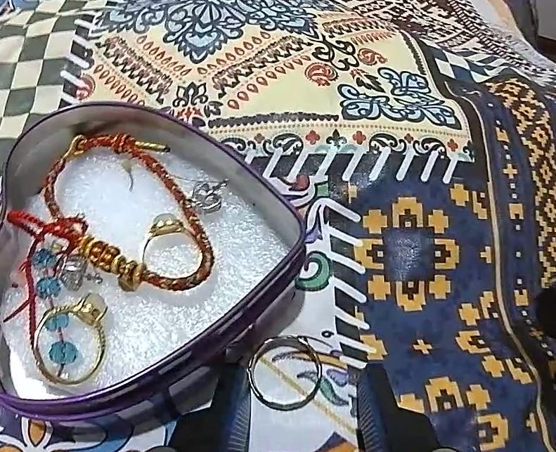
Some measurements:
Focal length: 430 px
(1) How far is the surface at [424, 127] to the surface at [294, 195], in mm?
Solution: 60
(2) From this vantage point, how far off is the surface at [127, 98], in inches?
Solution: 6.7
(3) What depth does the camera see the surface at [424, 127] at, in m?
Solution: 0.164
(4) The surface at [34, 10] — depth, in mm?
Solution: 202
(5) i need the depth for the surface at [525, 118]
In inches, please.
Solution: 7.1
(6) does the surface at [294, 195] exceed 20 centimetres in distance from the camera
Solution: No.
